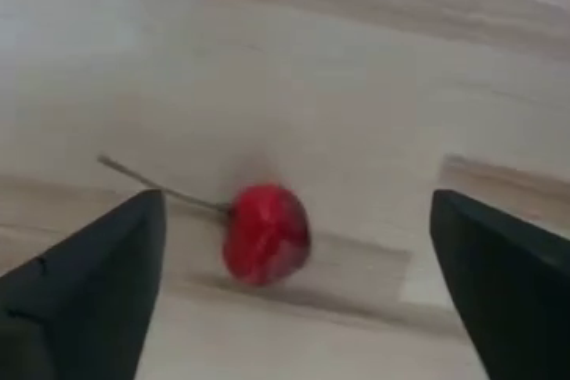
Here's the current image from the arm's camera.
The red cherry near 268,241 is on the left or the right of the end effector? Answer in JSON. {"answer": "left"}
